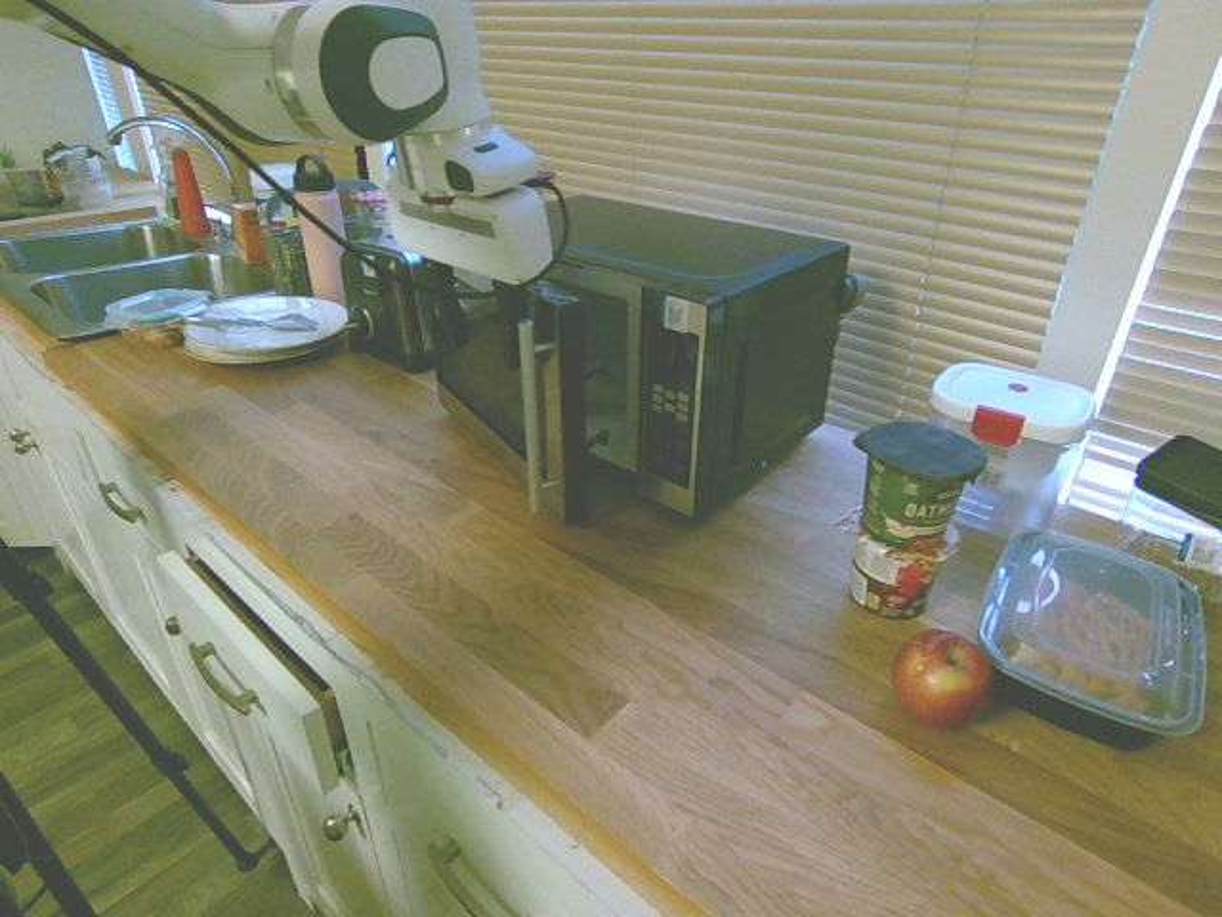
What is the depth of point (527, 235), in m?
0.621
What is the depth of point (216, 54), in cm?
53.7
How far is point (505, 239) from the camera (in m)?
0.617
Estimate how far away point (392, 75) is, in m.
0.520
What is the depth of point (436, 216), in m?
0.683
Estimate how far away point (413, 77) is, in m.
0.534
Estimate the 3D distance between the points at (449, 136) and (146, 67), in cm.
20.7
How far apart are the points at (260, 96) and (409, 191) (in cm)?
16.6
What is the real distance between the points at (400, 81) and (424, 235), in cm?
19.1
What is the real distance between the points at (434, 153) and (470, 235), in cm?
7.5
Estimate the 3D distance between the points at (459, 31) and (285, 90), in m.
0.141
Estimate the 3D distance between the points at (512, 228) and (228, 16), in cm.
24.2
